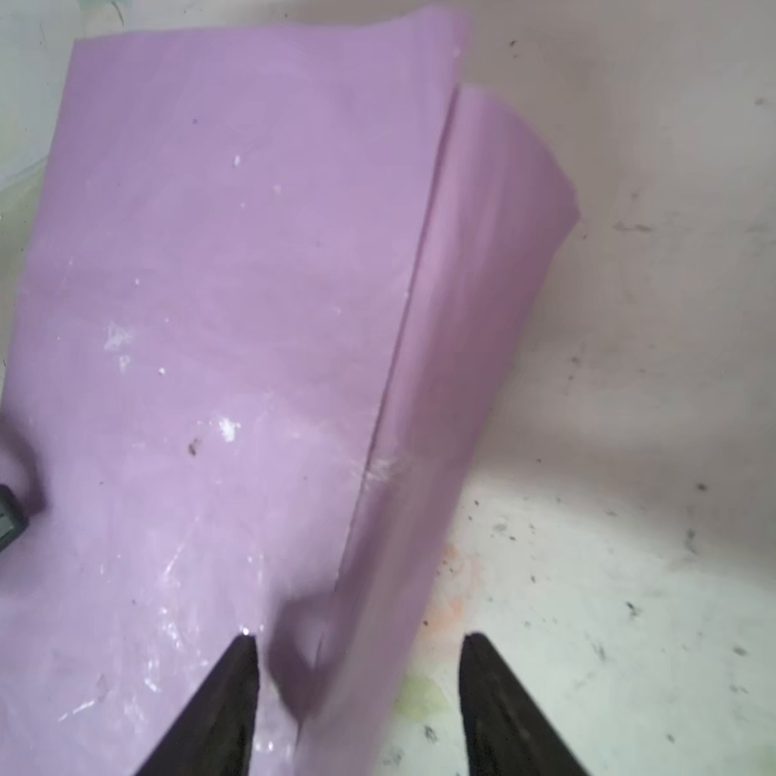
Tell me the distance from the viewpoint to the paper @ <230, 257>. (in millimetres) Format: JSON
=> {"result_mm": 102}
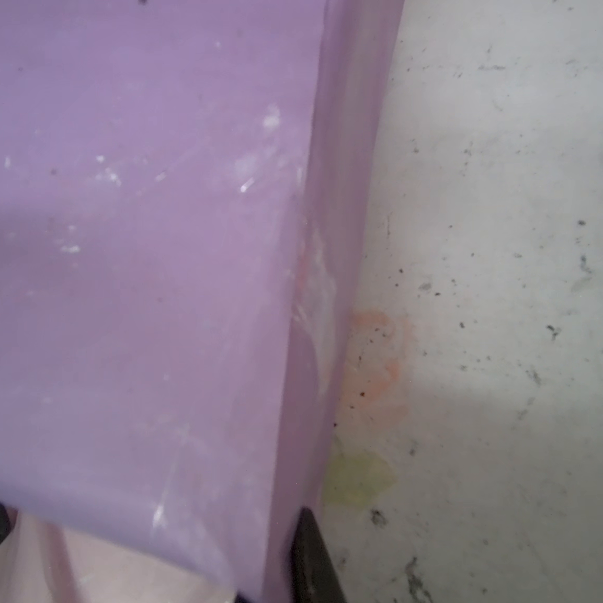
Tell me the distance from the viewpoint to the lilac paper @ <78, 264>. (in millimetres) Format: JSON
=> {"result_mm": 71}
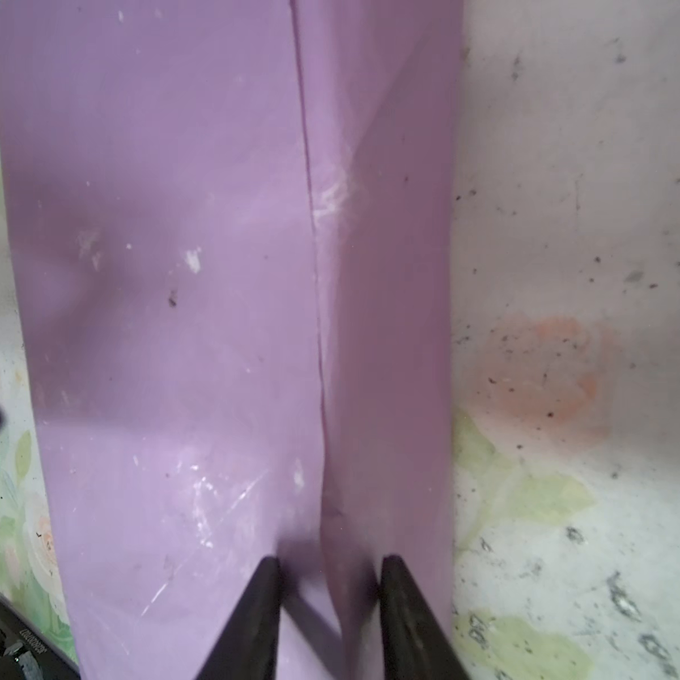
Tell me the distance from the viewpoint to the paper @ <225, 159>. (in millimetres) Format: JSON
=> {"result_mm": 84}
